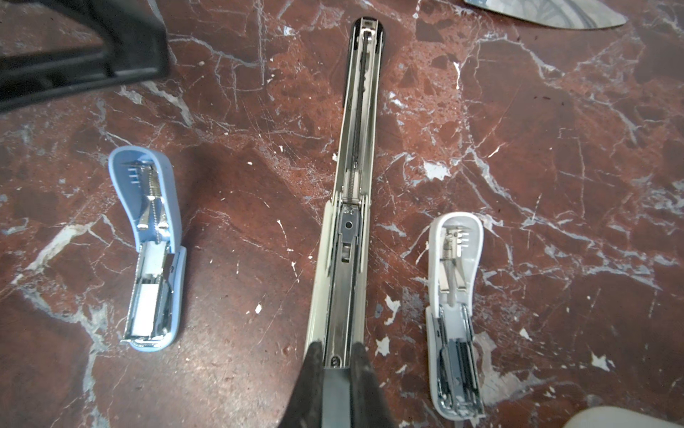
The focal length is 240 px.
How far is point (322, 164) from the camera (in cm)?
18.4
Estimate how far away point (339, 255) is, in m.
0.14
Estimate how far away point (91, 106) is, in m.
0.19
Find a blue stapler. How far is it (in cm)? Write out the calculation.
Location: (141, 170)
Edges: (143, 148), (157, 350)
Size in the image = sqrt((157 - 143)^2 + (350 - 148)^2) = 202 px
Physical size: about 10.9 cm
Distance from the camera = focal length * physical size / size in the image = 240 * 10.9 / 202 = 13.0 cm
